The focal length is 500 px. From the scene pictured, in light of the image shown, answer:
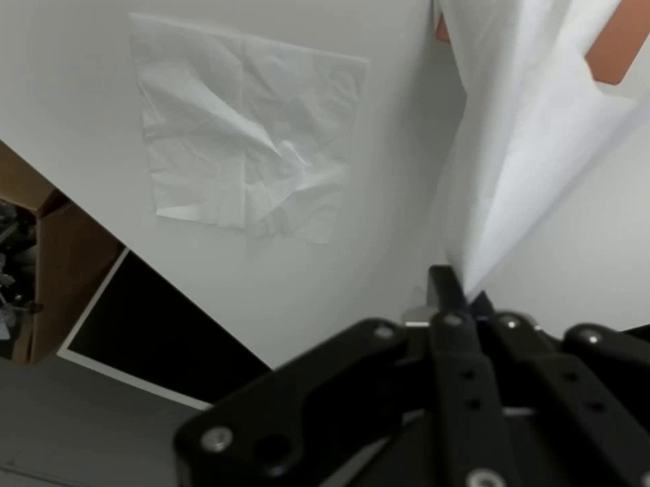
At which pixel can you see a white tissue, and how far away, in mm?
[518, 149], 140 mm

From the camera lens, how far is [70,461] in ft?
3.91

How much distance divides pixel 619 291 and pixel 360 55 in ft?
1.33

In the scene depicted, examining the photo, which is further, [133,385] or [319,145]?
[133,385]

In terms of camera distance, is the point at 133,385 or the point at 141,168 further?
the point at 133,385

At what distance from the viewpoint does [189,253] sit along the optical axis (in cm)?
62.2

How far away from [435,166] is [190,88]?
0.803ft

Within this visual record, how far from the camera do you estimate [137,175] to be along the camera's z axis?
551 millimetres

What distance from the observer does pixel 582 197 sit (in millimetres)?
487

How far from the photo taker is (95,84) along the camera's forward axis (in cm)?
48.5

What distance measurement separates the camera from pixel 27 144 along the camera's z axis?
0.54m

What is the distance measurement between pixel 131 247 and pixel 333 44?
0.36 m

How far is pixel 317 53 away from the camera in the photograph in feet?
1.42

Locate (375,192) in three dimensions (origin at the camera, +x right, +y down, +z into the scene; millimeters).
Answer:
(54, -54, 523)

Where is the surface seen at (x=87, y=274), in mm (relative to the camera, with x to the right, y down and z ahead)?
(-603, 79, 1320)

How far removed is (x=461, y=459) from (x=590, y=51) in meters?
0.28

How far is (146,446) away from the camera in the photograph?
1.26 meters

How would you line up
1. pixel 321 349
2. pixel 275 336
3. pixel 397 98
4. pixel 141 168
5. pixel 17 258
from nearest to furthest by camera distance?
pixel 321 349 → pixel 397 98 → pixel 141 168 → pixel 275 336 → pixel 17 258
